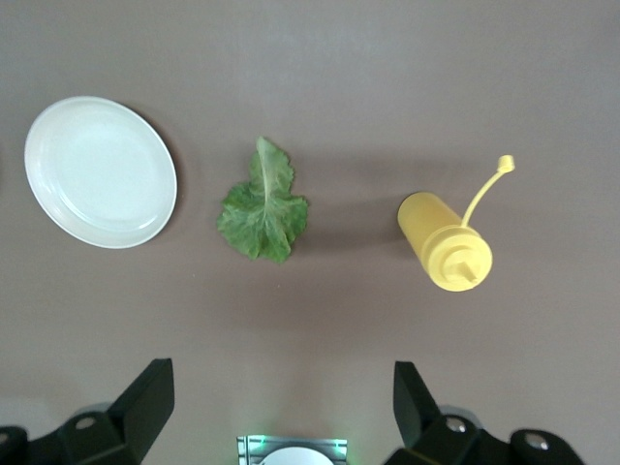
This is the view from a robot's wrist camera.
Query: If a card slides sideways across the lens and the leaf located at 262,220 is still visible after the yellow squeeze bottle located at 450,249 is hidden, which side did the card come from, right or left?
Result: right
Query: Tapping the yellow squeeze bottle located at 450,249 on its left side as the camera sees it: will that move the yellow squeeze bottle located at 450,249 away from the leaf located at 262,220?
Result: yes
Query: If the yellow squeeze bottle located at 450,249 were perfectly sharp in this shot, would any blur on the leaf located at 262,220 come from it being in front of the focus or behind the focus?
Result: behind the focus
